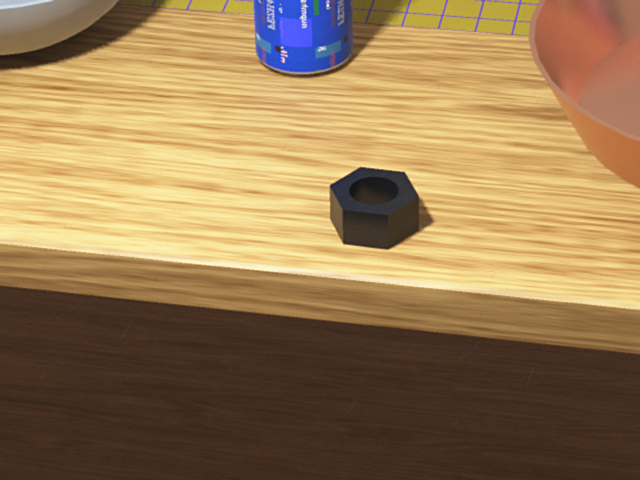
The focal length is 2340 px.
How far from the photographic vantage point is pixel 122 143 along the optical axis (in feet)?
3.960

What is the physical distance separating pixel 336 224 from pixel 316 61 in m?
0.145

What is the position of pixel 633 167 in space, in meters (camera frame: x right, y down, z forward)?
(0.153, -0.035, 1.144)

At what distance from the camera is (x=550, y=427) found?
2.045 metres

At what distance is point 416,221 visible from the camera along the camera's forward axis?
1131mm

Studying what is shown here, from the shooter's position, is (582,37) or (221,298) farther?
(582,37)

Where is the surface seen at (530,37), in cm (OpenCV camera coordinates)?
(10.8, -10.4, 119.6)

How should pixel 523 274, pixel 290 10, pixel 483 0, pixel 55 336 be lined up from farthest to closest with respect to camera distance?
pixel 55 336, pixel 483 0, pixel 290 10, pixel 523 274

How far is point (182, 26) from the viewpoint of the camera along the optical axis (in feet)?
4.283

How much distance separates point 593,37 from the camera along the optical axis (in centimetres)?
125.5

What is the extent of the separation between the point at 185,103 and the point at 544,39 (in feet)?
0.630

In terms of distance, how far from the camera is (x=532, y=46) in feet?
3.900

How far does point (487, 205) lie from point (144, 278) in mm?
172

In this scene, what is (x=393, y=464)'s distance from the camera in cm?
200.9

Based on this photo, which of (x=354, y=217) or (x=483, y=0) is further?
(x=483, y=0)

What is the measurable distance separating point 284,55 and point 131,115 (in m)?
0.089

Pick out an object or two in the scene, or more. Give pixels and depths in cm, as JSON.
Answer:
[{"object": "nut", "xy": [374, 208], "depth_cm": 111.6}]

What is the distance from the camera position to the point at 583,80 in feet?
4.064
